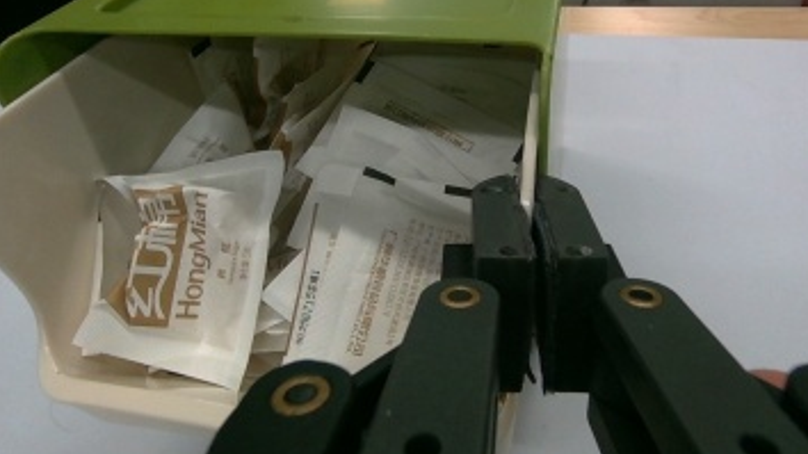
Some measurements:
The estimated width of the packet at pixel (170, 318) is 4.7 cm.
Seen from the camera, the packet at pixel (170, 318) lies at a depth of 13.5 cm.
